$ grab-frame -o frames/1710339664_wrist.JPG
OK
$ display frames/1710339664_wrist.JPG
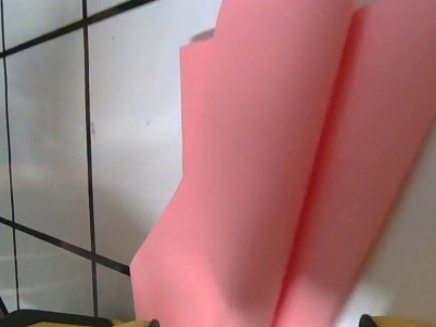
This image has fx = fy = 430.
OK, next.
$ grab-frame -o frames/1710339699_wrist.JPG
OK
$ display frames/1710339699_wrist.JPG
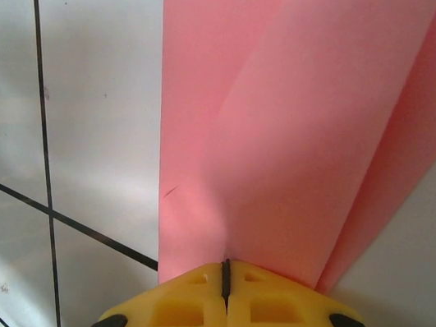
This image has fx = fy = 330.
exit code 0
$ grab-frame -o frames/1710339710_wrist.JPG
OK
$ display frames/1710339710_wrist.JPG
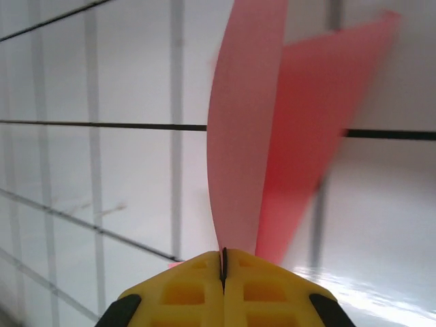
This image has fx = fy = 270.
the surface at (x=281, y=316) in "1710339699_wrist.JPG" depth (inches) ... 2.8
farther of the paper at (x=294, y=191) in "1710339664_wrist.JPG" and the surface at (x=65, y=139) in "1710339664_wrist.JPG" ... surface at (x=65, y=139) in "1710339664_wrist.JPG"
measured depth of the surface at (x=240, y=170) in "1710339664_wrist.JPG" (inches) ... 4.4
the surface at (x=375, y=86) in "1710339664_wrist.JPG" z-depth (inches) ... 3.5
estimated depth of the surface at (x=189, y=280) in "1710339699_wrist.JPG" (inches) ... 3.1
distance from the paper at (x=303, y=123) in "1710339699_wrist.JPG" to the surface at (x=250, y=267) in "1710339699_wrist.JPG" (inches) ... 1.6
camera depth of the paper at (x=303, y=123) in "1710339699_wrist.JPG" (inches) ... 2.9
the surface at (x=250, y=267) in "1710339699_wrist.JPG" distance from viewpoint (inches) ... 3.3
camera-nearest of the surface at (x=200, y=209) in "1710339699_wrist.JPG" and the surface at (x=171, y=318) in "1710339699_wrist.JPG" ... surface at (x=171, y=318) in "1710339699_wrist.JPG"
